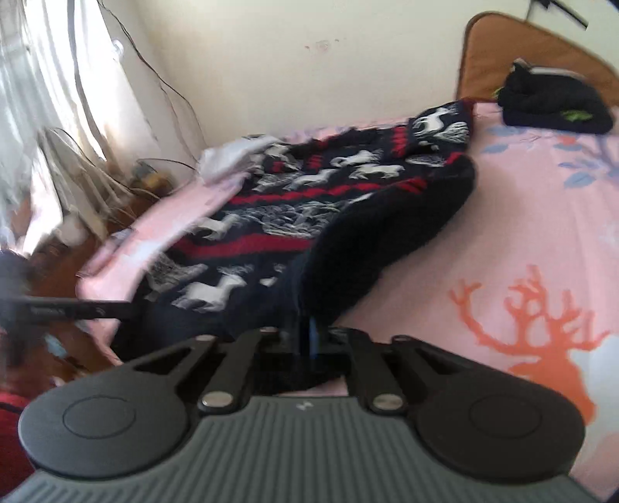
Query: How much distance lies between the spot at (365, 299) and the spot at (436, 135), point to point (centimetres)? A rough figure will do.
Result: ~24 cm.
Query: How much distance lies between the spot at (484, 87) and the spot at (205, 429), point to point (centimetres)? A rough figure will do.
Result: ~60 cm.
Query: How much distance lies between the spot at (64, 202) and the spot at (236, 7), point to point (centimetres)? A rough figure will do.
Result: ~83 cm.
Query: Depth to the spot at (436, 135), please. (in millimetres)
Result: ~295 mm.
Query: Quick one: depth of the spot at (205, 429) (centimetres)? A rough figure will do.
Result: ~5 cm.
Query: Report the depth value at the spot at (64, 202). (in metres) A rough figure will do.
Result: ~0.74 m.
